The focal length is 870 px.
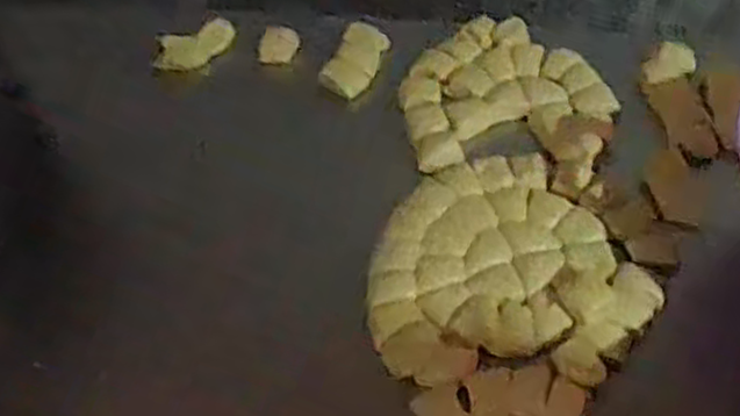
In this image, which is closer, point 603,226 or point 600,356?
point 600,356

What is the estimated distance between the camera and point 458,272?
2.223 feet

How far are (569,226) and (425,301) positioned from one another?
0.448 feet

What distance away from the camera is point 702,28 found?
1132 millimetres

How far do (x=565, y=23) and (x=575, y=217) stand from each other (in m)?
0.541

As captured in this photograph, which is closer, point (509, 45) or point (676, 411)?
point (676, 411)

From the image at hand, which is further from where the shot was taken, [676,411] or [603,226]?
[603,226]

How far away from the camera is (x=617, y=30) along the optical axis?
1164 mm

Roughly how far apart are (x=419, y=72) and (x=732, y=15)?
1.763ft

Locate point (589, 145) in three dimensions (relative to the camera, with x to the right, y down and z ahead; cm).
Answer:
(19.5, -5.5, 74.9)

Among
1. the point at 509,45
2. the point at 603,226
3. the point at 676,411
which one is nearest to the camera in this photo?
the point at 676,411

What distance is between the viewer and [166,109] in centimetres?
86.3

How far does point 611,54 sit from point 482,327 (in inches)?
26.22

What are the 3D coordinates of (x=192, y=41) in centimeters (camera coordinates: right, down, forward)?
(-15.6, -15.2, 86.3)

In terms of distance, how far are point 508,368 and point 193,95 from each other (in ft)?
1.360

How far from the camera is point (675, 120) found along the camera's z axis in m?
0.760

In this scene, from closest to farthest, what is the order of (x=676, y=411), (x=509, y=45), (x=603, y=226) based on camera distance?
(x=676, y=411) → (x=603, y=226) → (x=509, y=45)

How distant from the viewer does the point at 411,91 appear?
2.649 ft

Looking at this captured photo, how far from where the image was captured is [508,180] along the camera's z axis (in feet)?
2.389

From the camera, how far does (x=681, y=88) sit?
78.8 centimetres

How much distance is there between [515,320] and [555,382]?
0.059m

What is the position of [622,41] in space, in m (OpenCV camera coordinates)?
(0.350, -0.229, 1.173)

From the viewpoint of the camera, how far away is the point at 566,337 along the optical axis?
0.636 meters
